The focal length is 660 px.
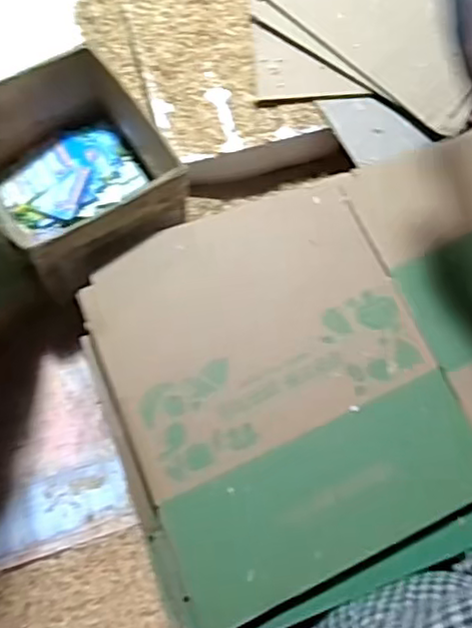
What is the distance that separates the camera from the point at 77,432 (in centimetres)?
61.6

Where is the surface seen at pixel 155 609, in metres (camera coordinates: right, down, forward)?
(-0.065, 0.239, 0.582)

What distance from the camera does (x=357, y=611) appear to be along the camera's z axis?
486mm

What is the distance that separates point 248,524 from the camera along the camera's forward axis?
50.4cm

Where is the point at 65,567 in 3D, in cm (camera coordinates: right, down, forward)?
(-14.2, 20.8, 59.1)

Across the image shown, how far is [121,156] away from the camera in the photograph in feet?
2.124

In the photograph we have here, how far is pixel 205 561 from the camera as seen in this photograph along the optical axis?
0.499 meters

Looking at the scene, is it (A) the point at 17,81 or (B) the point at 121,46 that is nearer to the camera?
(A) the point at 17,81

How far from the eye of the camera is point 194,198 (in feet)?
2.137

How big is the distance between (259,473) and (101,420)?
17.6cm

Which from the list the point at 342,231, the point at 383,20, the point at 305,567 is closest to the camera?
the point at 305,567

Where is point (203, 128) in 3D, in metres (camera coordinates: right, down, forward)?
(-0.031, -0.179, 0.611)

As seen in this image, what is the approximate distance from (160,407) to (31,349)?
6.83 inches

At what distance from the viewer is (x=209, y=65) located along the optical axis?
0.629 m

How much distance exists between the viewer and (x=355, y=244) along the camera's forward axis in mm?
559

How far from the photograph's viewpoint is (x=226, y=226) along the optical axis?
56.5cm

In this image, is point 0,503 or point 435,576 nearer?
point 435,576

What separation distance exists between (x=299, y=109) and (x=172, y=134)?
0.125 m

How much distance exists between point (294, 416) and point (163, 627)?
0.210 metres

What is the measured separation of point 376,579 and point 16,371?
0.355 m

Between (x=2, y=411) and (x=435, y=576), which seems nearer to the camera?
(x=435, y=576)

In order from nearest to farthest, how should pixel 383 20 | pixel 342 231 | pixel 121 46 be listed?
pixel 342 231 → pixel 383 20 → pixel 121 46

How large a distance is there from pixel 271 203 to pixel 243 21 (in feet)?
0.702
